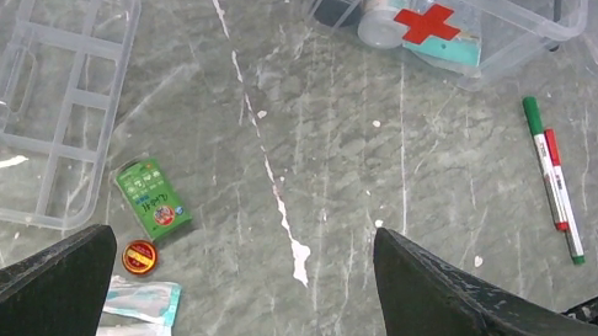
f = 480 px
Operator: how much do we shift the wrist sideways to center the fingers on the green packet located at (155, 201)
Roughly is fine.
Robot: Left by 82 millimetres.
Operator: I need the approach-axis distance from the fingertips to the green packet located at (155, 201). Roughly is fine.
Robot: 136 millimetres.
